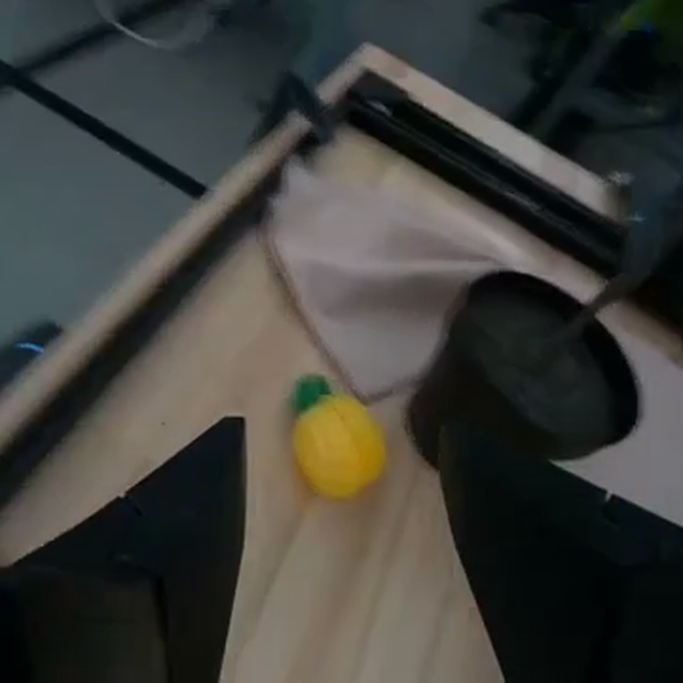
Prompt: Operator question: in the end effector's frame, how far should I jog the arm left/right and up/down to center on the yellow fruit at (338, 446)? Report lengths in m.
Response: right 0.015 metres / down 0.110 metres

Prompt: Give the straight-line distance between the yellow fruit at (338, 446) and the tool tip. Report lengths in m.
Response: 0.229 metres

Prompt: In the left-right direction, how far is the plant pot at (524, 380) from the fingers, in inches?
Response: right 4.7 inches

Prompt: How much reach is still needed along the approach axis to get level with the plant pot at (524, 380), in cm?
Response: 22.0 centimetres

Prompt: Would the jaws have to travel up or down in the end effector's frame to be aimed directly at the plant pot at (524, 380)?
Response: down

